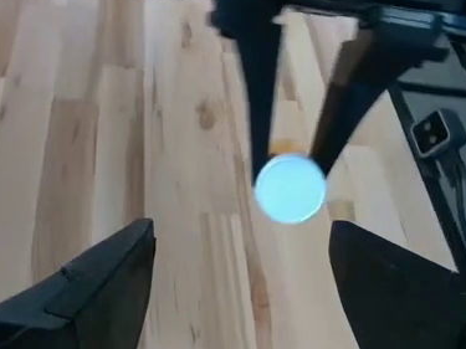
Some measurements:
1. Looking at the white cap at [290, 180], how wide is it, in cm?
2.6 cm.
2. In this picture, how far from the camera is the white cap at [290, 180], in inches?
5.9 in.
